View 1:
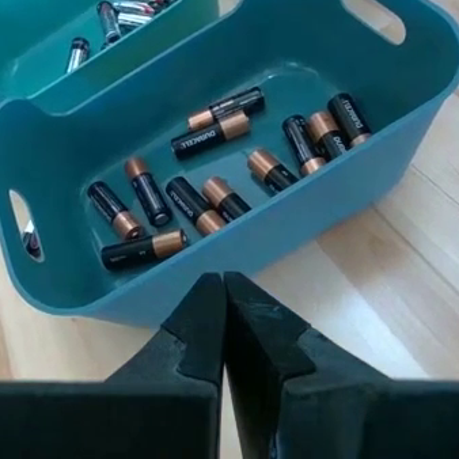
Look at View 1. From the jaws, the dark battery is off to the left as seen in the photo.
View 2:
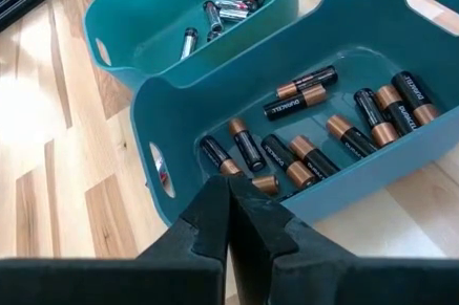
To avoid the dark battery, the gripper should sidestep left.
